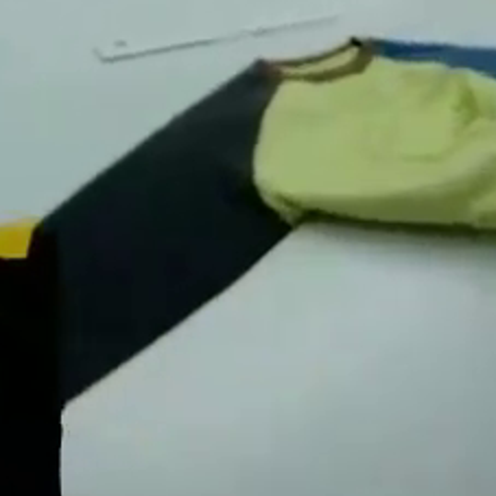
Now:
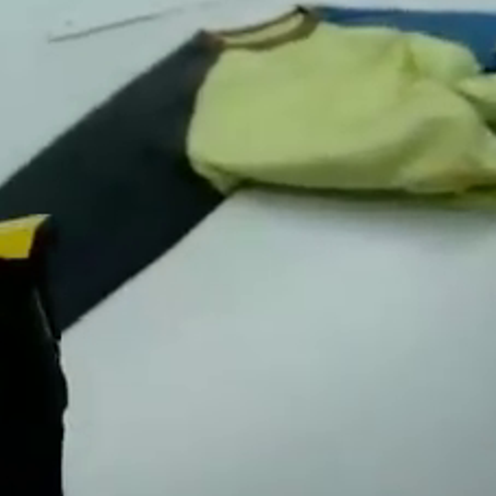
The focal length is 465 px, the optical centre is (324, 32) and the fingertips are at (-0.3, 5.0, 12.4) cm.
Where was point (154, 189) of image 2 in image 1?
[221, 217]
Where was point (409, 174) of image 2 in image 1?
[476, 209]
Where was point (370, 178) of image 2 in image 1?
[436, 212]
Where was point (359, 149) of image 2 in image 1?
[426, 184]
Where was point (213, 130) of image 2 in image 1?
[278, 160]
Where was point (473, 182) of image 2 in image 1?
out of view
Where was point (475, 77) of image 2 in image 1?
out of view
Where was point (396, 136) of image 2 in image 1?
[462, 171]
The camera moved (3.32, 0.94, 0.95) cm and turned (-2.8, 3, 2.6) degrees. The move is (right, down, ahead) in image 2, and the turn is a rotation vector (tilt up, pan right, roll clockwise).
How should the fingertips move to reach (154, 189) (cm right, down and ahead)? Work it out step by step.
In image 1: (221, 217)
Lens distortion: too large to triangulate
Depth: about 27.9 cm
Right of the camera: about -11.2 cm
Down from the camera: about 10.3 cm
Offset = (right, down, depth) - fingertips = (-11.2, 10.3, 27.9) - (-0.3, 5.0, 12.4) = (-10.9, 5.3, 15.5) cm
Between the fingers? no
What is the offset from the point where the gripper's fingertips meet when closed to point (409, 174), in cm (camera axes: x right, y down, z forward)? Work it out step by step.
In image 1: (476, 209)
Lens distortion: too large to triangulate
Depth: about 26.7 cm
Right of the camera: about 5.1 cm
Down from the camera: about 8.5 cm
Offset = (right, down, depth) - fingertips = (5.1, 8.5, 26.7) - (-0.3, 5.0, 12.4) = (5.4, 3.5, 14.3) cm
Between the fingers? no
